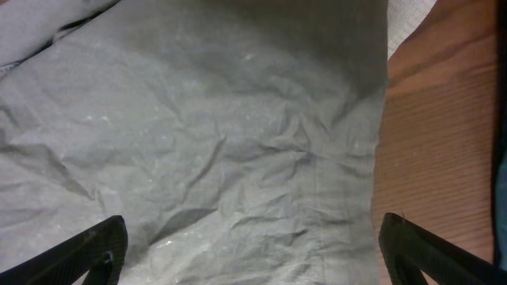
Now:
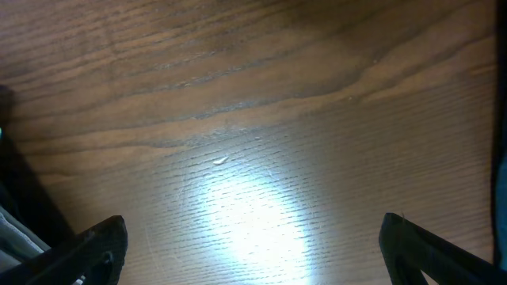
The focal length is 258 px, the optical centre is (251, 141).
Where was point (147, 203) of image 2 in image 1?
[147, 202]
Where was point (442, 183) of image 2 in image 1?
[442, 183]
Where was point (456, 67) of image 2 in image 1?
[456, 67]
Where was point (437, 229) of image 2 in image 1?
[437, 228]
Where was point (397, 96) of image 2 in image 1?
[397, 96]
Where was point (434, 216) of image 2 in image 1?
[434, 216]
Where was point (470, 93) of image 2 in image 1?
[470, 92]
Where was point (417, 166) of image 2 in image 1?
[416, 166]
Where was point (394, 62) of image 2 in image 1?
[393, 62]
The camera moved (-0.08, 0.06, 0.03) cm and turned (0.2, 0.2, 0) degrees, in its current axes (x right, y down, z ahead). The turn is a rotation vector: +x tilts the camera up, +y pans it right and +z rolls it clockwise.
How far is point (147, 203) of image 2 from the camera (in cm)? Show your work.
Same point in image 1: (147, 202)
Lens distortion: small
Corrected for the turn = (147, 202) rotated by (-0.2, -0.2, 0) degrees = (146, 203)
Parallax in x = 146 - 147 = -1 px, too small to triangulate
Estimated depth ≈ 22.7 cm
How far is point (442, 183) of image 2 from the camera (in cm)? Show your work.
Same point in image 1: (442, 183)
Lens distortion: small
Corrected for the turn = (442, 183) rotated by (-0.2, -0.2, 0) degrees = (441, 184)
Parallax in x = 441 - 442 = -1 px, too small to triangulate
Estimated depth ≈ 21.1 cm
